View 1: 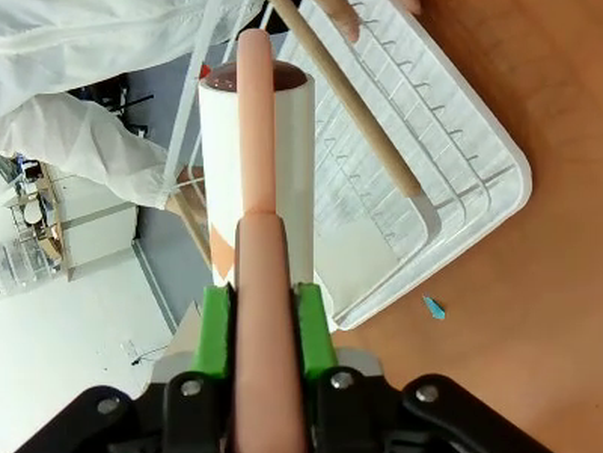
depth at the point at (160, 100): 371.4 cm
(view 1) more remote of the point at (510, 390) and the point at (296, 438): the point at (510, 390)
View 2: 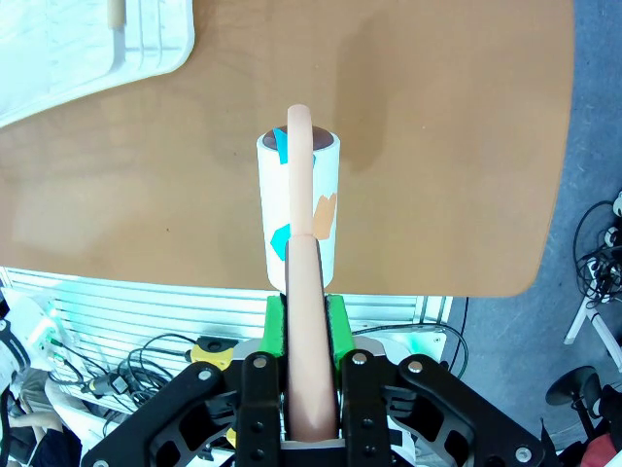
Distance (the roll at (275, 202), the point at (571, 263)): 165.9 cm
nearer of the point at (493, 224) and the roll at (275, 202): the roll at (275, 202)
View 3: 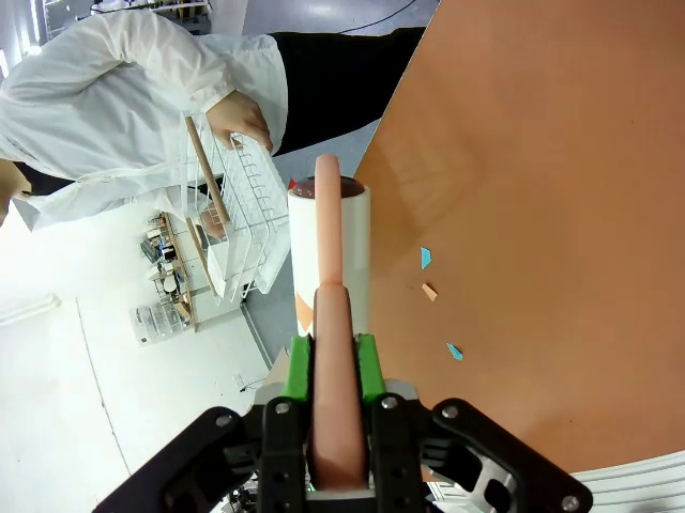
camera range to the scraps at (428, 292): 61.2 cm
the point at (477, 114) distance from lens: 43.0 cm
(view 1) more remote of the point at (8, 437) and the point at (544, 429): the point at (8, 437)
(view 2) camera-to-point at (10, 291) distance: 64.0 cm
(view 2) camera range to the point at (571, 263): 131.1 cm
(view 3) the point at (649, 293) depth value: 29.8 cm
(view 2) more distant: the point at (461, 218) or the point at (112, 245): the point at (112, 245)
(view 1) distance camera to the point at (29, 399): 416.1 cm
